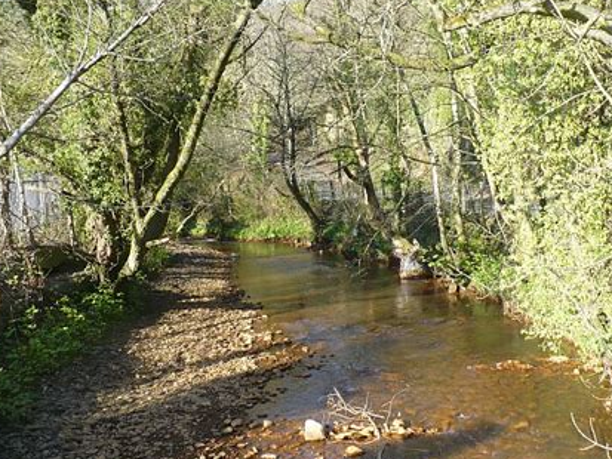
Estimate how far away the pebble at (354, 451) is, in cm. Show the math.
Edge pixels: (344, 451), (364, 451)
Physical size: about 25.3 cm
Apparent size = 364 - 344 = 20 px
Focal length: about 630 px
Depth = focal length * physical size / apparent size = 630 * 25.3 / 20 = 797.0 cm
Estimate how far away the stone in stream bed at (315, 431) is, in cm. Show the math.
Edge pixels: (303, 430), (325, 430)
Physical size: about 29.5 cm
Apparent size = 325 - 303 = 22 px
Depth = focal length * physical size / apparent size = 630 * 29.5 / 22 = 844.8 cm
